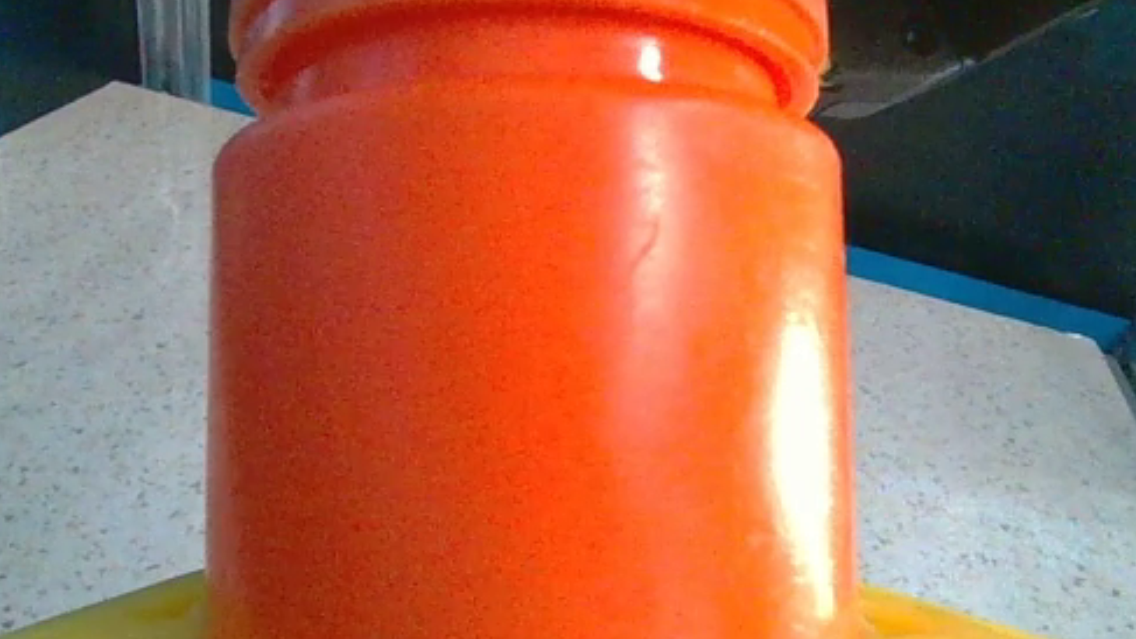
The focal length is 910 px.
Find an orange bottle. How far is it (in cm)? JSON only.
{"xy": [521, 432], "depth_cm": 5.3}
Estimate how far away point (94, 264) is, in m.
0.48
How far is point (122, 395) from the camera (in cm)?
39.8
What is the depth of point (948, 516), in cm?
41.4
